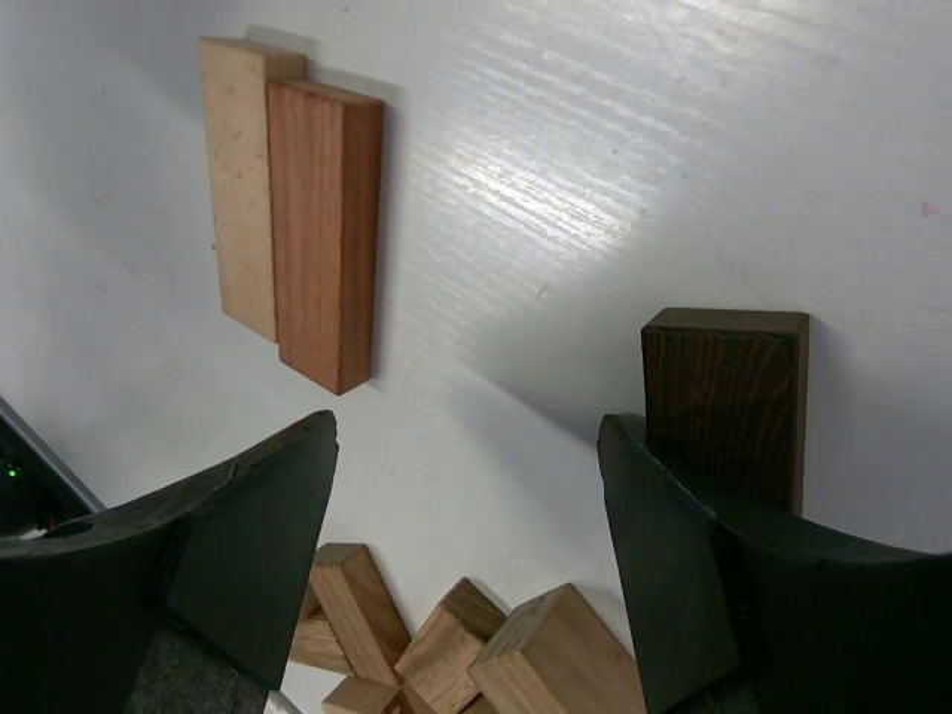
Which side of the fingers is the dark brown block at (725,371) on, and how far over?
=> 0.051m to the right
